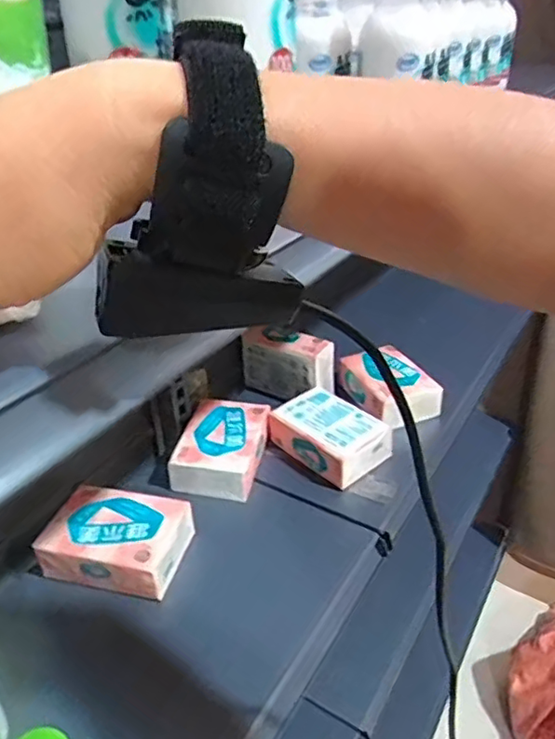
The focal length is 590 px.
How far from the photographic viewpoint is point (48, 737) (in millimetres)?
359

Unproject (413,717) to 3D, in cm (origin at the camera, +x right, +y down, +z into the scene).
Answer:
(24.8, 63.3, 108.1)

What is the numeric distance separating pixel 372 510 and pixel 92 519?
310 mm

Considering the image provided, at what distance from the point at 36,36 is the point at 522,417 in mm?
1336

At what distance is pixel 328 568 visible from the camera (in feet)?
2.261

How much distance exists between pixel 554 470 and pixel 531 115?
137.2 centimetres

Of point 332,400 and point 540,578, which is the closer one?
point 332,400

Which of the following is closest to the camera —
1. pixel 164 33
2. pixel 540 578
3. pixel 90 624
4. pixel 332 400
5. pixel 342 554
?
pixel 164 33

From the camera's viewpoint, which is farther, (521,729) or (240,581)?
(521,729)

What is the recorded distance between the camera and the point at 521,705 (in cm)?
128.4

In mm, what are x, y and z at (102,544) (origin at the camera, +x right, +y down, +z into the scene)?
(-172, 172, 584)

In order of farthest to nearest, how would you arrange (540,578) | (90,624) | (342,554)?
(540,578), (342,554), (90,624)

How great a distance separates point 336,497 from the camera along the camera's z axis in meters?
0.699

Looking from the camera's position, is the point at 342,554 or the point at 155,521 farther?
the point at 342,554

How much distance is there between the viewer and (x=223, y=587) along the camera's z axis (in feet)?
2.347

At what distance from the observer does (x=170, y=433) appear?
2.483ft

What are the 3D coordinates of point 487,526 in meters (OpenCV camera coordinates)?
(0.553, 0.413, 1.564)

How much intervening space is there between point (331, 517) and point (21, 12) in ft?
1.837

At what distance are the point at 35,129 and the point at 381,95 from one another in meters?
0.095

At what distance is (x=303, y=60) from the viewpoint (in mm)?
472

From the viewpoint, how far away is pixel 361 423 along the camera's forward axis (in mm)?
738

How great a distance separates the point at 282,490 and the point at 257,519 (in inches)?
1.78

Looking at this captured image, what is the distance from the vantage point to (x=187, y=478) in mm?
696
